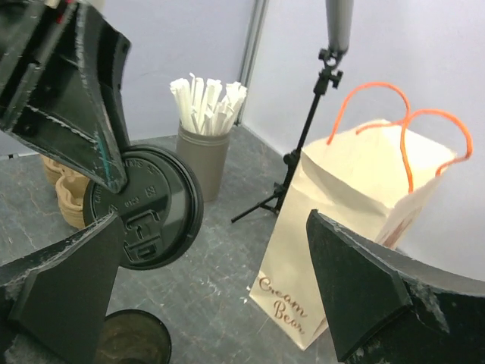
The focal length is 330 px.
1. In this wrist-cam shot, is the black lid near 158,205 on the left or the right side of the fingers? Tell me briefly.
Horizontally, the black lid near 158,205 is offset from the gripper to the left.
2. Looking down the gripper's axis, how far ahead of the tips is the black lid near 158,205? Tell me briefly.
The axial distance from the jaws to the black lid near 158,205 is 1.8 inches.
